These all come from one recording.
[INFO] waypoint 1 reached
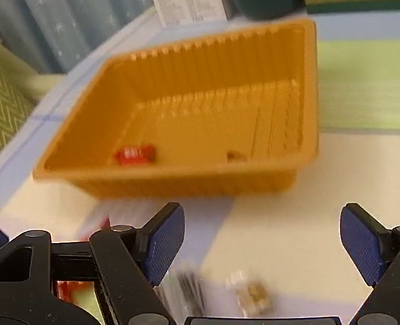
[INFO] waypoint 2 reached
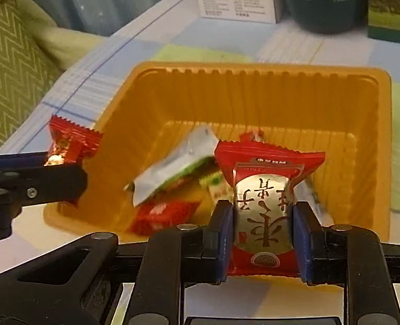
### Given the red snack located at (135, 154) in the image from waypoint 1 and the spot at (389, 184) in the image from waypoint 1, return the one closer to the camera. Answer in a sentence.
That would be the spot at (389, 184) in the image from waypoint 1.

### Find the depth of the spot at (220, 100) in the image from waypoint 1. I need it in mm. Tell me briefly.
Approximately 453 mm.

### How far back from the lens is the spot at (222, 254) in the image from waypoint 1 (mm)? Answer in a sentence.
It's about 308 mm away.

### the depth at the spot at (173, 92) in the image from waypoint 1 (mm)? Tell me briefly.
487 mm from the camera.

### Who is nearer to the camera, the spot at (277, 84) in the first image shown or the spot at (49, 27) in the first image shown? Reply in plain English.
Going with the spot at (277, 84) in the first image shown.

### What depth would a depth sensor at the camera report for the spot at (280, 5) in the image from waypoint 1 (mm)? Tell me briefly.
Depth: 561 mm.

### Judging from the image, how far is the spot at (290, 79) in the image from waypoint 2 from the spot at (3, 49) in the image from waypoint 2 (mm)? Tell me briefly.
Estimated: 986 mm.

